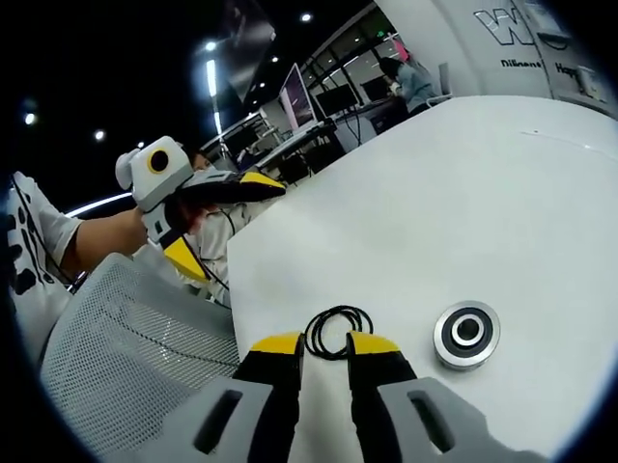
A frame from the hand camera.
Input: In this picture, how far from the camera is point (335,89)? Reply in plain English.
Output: About 2.059 m.
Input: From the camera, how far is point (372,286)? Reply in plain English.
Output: The depth is 0.167 m.
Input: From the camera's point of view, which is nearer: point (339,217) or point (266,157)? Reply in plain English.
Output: Point (339,217) is in front.
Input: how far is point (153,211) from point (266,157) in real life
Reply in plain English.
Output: 0.588 m
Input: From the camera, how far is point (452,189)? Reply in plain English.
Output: About 0.205 m from the camera.
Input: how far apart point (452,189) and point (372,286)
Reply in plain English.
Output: roughly 0.159 m
